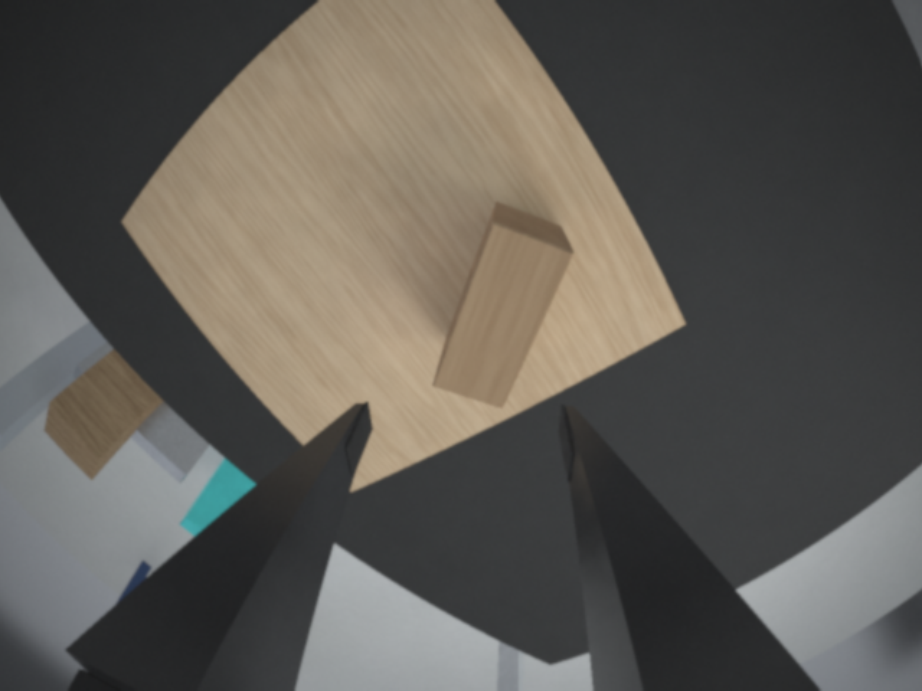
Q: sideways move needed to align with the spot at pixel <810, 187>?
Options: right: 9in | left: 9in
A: right: 9in
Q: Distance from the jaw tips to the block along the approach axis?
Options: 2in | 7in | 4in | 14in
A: 4in
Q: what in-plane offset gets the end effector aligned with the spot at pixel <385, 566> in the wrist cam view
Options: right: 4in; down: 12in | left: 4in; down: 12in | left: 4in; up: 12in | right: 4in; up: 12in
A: left: 4in; down: 12in
